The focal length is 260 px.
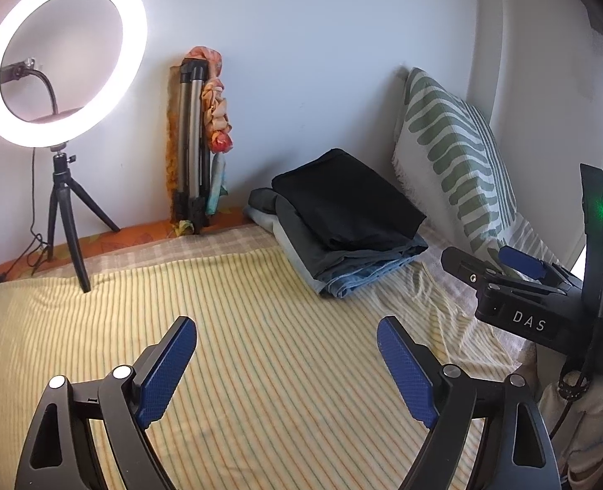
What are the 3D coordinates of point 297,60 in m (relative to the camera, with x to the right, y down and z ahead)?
(-0.003, -0.376, 0.425)

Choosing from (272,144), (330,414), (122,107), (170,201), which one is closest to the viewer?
(330,414)

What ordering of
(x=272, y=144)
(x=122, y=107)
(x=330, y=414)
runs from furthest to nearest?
(x=272, y=144) > (x=122, y=107) > (x=330, y=414)

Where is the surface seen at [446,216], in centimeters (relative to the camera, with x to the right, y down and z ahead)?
(38.7, -7.6, 59.9)

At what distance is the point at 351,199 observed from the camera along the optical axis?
42.2cm

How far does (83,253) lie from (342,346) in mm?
460

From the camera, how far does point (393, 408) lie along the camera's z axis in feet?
0.72

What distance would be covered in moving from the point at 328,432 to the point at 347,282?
0.643 ft

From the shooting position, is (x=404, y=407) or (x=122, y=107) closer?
(x=404, y=407)

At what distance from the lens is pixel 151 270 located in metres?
0.33

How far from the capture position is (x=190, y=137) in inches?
13.74

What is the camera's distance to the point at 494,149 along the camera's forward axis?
747mm

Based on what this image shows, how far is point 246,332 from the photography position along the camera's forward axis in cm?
28.4

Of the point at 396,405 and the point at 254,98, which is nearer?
the point at 396,405

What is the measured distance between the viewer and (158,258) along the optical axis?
36.2 centimetres

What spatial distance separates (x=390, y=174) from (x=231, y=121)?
557 mm

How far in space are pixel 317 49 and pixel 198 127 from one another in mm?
315

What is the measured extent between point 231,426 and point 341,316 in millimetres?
196

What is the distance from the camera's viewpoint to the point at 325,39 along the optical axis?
1.379 ft

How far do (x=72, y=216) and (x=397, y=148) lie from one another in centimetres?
76.2

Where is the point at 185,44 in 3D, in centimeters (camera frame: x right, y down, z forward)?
(-18.7, -33.8, 29.6)

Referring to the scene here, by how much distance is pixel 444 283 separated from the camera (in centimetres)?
42.7

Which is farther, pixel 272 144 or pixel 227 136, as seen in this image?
pixel 272 144
